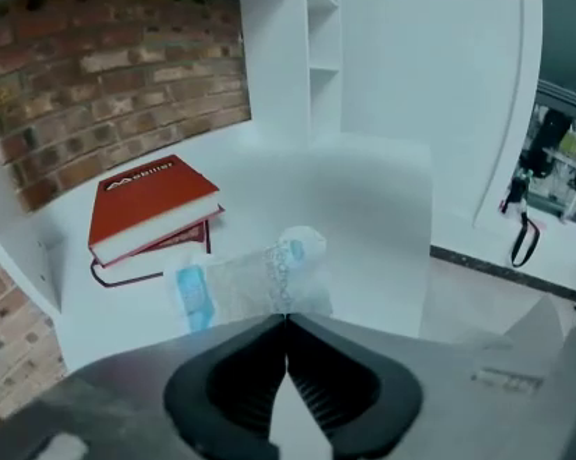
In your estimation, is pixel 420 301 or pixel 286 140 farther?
pixel 286 140

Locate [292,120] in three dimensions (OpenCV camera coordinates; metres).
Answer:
(0.015, -0.339, 0.597)

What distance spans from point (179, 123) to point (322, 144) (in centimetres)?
46.0

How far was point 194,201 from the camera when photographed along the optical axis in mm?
244

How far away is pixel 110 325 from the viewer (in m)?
0.191

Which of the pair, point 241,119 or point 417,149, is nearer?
point 417,149

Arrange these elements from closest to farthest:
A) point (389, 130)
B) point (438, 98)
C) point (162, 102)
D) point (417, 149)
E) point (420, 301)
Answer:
point (420, 301)
point (162, 102)
point (417, 149)
point (438, 98)
point (389, 130)

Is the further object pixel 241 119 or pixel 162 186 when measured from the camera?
pixel 241 119

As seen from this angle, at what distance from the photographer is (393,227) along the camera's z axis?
309 millimetres

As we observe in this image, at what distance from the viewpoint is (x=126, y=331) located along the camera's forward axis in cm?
18.9

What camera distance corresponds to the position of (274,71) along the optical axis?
52.7 cm

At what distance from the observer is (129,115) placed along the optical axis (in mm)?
401

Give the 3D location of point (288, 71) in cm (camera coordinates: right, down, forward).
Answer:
(0.3, -45.4, 50.7)

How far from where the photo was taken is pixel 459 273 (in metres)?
1.134

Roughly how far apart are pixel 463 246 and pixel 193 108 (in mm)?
1512

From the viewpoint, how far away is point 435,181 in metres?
0.956

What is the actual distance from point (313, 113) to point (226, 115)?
0.362m

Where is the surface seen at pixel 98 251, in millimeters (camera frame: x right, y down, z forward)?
(-210, 30, 187)

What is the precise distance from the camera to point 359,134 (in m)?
0.758

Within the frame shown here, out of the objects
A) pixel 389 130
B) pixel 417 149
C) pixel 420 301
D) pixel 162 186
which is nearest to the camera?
pixel 420 301

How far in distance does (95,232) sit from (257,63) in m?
0.640

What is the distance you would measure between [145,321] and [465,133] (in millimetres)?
1246

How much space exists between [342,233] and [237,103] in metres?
0.659
